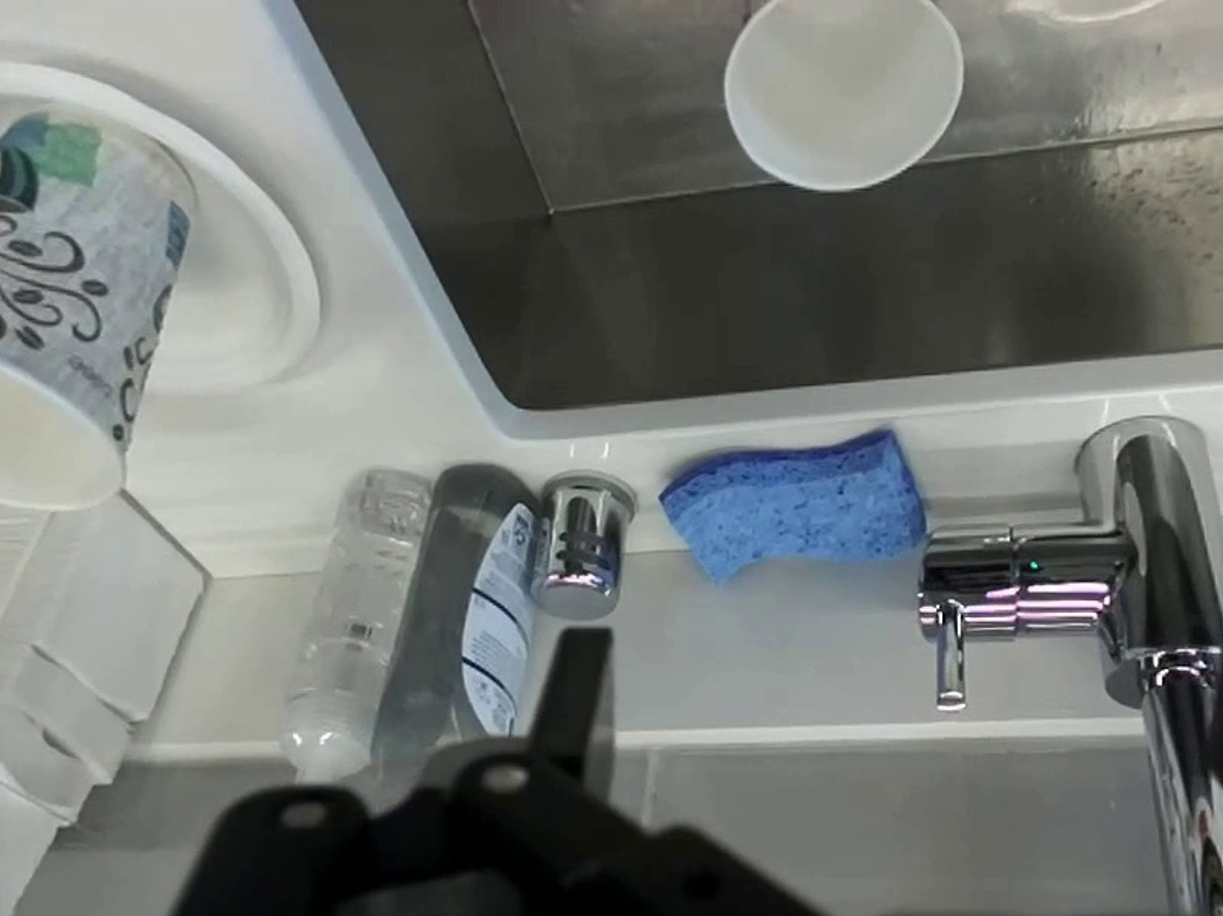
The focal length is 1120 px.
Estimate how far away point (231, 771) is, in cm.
56.3
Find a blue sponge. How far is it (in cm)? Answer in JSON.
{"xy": [761, 505], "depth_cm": 50.4}
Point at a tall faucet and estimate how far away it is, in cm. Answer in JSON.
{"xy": [1121, 576], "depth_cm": 43.6}
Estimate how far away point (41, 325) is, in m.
0.323
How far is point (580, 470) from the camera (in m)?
0.521
